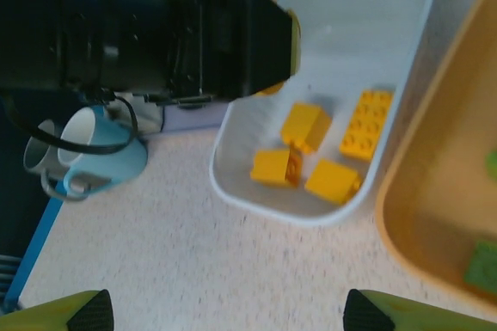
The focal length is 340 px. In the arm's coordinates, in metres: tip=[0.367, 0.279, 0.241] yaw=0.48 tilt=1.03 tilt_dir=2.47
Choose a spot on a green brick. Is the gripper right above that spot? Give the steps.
Green brick: at (481, 275)
Spot straight below the gripper: (390, 325)
Gap right in the picture ≈ 0.068 m
Gap up in the picture ≈ 0.030 m
Picture right, in the arm's axes = (cos(yaw), sin(yaw)) = (cos(0.48), sin(0.48)) = (0.887, 0.462)
Picture up, in the arm's axes = (-sin(yaw), cos(yaw)) = (-0.462, 0.887)
Move = gap right × picture right + gap up × picture up = 0.068 × (0.887, 0.462) + 0.030 × (-0.462, 0.887) = (0.046, 0.058) m
Goal = tip + move = (0.367, 0.279) + (0.046, 0.058) = (0.413, 0.337) m
Length of the move = √(0.046² + 0.058²) = 0.074 m
Lined up (within 0.02 m)? 0.074 ≥ 0.02, so no
